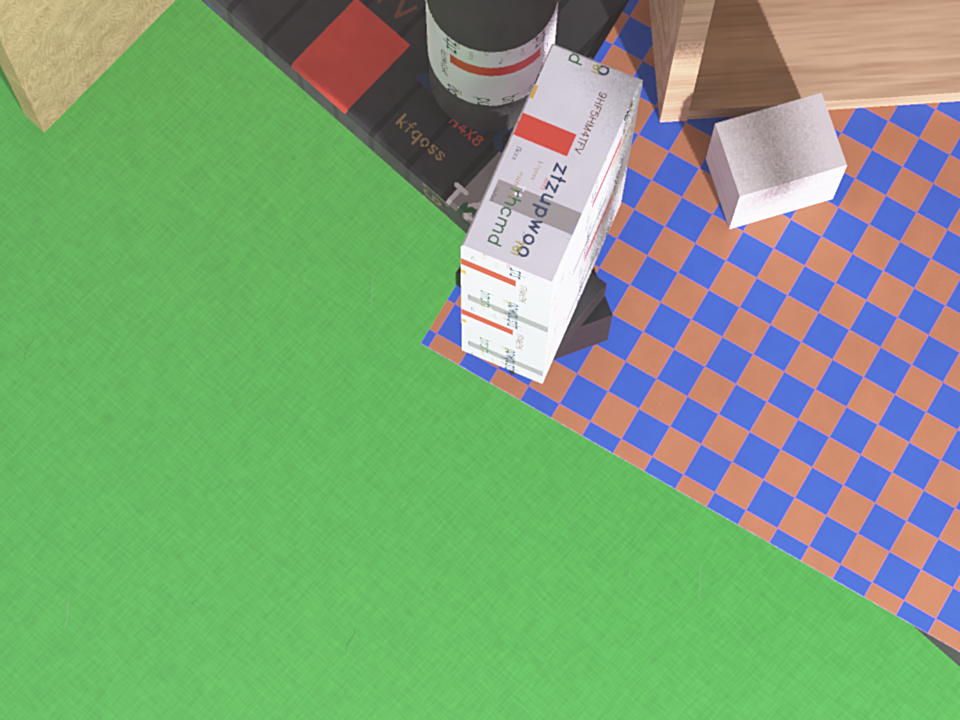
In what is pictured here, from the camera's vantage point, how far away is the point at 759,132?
1318 mm

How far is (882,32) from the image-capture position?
137.3cm

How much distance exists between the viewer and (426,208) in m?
2.126

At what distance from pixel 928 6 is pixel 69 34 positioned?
838mm

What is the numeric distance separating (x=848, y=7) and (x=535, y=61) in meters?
0.175

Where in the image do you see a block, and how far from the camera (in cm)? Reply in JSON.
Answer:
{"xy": [775, 160], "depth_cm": 131.5}

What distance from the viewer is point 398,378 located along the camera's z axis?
6.876ft

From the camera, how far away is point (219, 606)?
2.056m

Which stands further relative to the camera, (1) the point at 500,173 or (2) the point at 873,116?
(2) the point at 873,116

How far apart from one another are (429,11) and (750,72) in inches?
7.22

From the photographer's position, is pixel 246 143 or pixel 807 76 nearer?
pixel 807 76

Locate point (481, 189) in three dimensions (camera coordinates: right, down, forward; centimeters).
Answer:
(0.1, -8.3, 137.0)

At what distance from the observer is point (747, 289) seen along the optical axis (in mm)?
1357

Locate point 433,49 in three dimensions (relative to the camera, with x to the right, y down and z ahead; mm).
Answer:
(-22, -144, 1311)

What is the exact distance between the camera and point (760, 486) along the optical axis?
133.5 centimetres

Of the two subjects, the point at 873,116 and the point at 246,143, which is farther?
the point at 246,143

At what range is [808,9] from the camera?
137.6cm

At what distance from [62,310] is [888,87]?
0.903m
